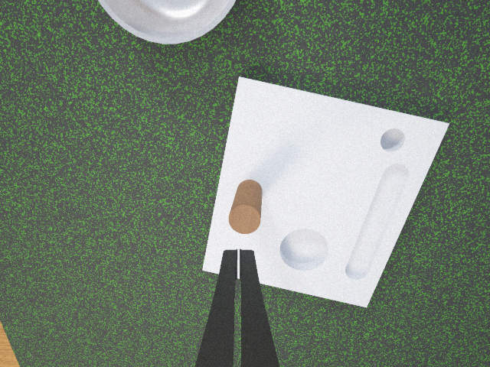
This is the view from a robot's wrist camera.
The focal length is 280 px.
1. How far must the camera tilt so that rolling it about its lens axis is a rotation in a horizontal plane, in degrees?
20
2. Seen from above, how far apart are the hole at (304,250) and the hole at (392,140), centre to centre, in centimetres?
10.0
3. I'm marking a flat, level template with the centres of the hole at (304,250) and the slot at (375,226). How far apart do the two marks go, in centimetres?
5.5
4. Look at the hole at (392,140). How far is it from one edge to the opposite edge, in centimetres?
1.5
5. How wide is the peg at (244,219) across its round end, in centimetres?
1.9
